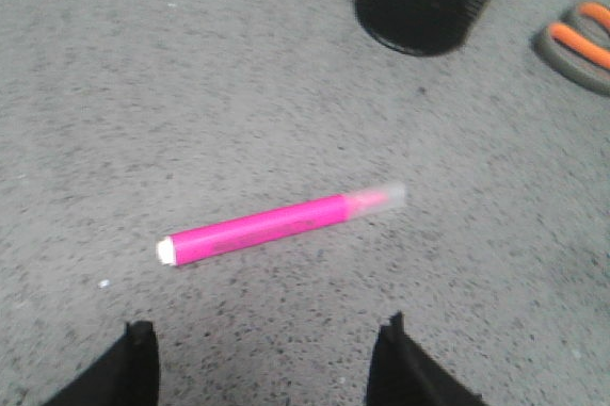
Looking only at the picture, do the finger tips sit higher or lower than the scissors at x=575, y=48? The finger tips are lower in the picture.
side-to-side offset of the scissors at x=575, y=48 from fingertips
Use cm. My estimate is 21.1 centimeters to the right.
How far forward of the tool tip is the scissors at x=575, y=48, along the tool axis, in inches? 10.8 inches ahead.
